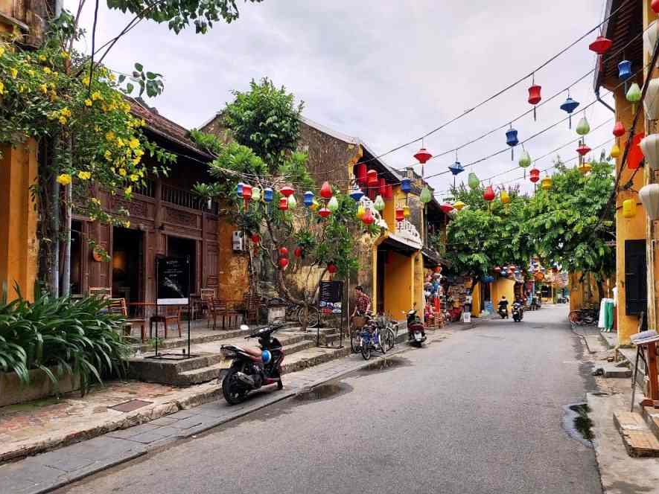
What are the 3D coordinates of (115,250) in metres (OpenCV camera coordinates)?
(-5.79, 0.09, 13.39)

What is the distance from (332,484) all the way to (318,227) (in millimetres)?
13013

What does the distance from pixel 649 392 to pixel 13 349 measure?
26.4 ft

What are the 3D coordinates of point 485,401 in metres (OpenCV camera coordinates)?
(2.38, 2.36, 7.35)

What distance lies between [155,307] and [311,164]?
8268 mm

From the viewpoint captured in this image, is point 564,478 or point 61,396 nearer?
point 564,478

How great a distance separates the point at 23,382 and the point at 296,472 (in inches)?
154

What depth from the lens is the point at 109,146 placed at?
307 inches

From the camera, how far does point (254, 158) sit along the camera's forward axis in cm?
1315

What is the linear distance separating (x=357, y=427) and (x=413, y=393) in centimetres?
222

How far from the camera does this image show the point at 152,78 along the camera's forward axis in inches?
252

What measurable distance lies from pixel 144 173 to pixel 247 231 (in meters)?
3.49

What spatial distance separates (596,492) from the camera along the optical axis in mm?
4048

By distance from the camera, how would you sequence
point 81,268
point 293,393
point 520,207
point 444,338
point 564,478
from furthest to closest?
point 520,207, point 444,338, point 81,268, point 293,393, point 564,478

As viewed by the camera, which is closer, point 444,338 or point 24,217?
point 24,217

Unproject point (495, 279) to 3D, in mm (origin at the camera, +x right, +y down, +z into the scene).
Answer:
(11607, 2259, 33618)

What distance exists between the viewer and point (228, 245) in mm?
15350

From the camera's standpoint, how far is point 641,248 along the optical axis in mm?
11088

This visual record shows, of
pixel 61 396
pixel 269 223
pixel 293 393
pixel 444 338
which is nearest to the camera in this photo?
pixel 61 396

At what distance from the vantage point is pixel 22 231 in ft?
25.8

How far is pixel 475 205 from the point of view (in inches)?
1120

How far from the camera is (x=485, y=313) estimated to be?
110ft

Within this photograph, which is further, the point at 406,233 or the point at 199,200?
the point at 406,233
